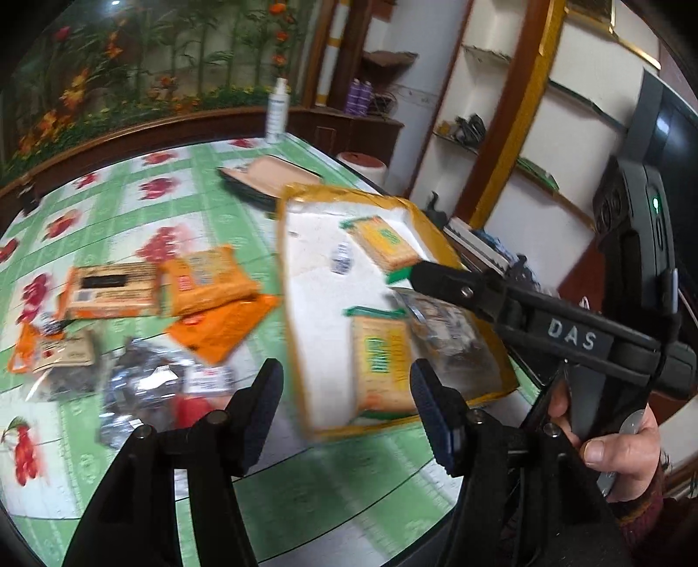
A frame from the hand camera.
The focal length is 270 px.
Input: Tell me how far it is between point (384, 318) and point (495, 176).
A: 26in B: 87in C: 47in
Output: C: 47in
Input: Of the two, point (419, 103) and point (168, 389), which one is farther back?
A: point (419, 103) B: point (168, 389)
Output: A: point (419, 103)
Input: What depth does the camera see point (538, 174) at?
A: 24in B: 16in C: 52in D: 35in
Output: D: 35in
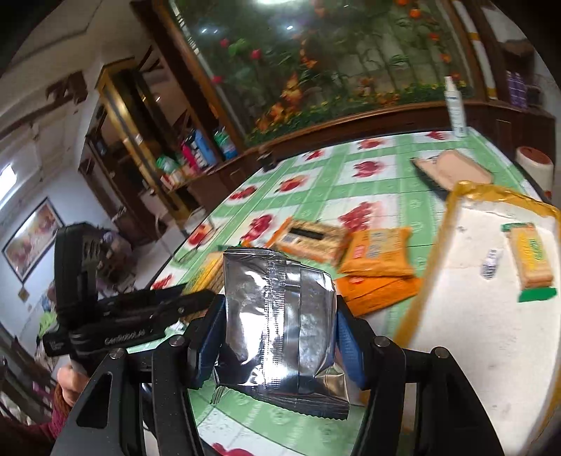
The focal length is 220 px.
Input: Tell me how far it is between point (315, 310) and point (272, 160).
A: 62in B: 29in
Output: B: 29in
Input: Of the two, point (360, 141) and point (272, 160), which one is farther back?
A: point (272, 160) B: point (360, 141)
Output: A: point (272, 160)
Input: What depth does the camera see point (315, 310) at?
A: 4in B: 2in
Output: A: 4in
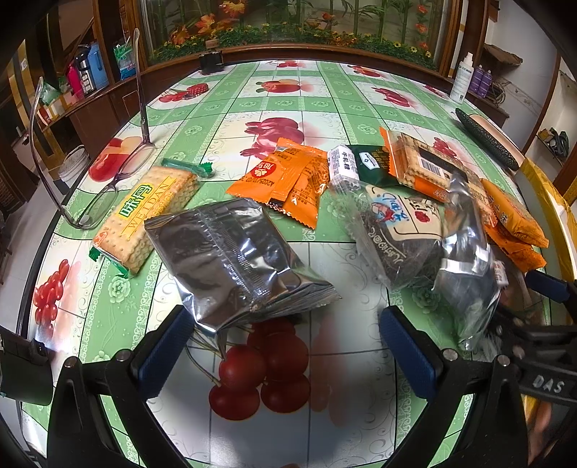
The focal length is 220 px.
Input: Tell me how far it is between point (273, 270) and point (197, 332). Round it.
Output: 2in
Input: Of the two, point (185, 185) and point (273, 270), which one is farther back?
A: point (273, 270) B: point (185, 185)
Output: B: point (185, 185)
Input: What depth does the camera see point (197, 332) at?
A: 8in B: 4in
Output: B: 4in
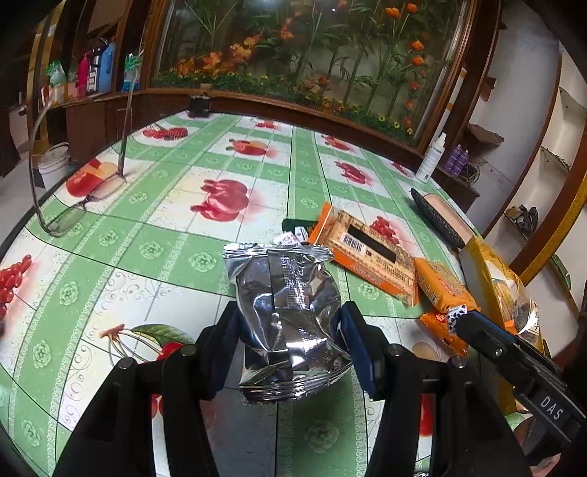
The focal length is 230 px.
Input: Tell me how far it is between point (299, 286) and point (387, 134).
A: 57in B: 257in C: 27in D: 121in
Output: A: 57in
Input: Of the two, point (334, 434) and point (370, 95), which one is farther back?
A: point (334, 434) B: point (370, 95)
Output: B: point (370, 95)
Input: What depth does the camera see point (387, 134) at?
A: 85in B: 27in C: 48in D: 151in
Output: C: 48in
